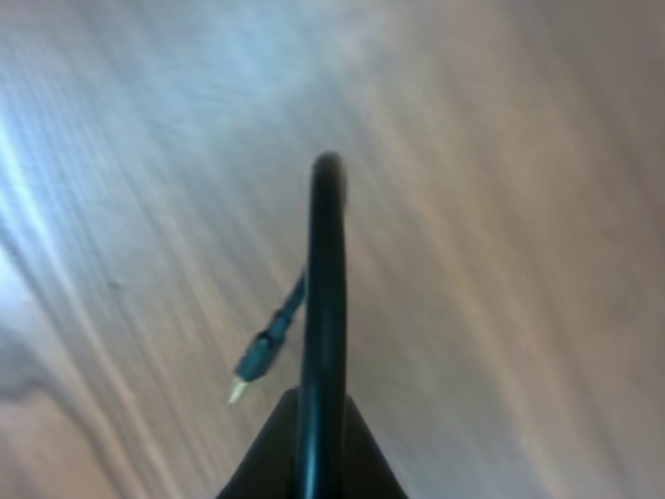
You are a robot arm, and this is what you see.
How far does the point at (654, 21) lie from the point of view of this shot?
A) 29.7 cm B) 6.4 cm C) 13.8 cm
A) 29.7 cm
Distance of the point at (509, 406) from the lens?
A) 32.0 cm B) 69.7 cm C) 151.7 cm
A) 32.0 cm
how far away is the point at (520, 307) from the camera in this shot
A) 12.3 cm B) 31.2 cm C) 7.7 cm D) 19.6 cm
B) 31.2 cm
What depth does the camera see the point at (133, 414) at?
A) 30.4 cm B) 57.7 cm
A) 30.4 cm
Find out if the point at (612, 19) is farther than 10 cm from the camera
A) No B) Yes
B) Yes
Now find how far the point at (190, 35) is from the point at (520, 307).
A) 24.8 cm B) 43.1 cm
A) 24.8 cm
Quick one: depth of the point at (406, 68)?
A) 13.6 cm B) 61.7 cm C) 28.9 cm D) 131.5 cm
C) 28.9 cm
Check whether the distance from the camera to the point at (190, 35) is below 40 cm.
A) Yes B) No
A) Yes
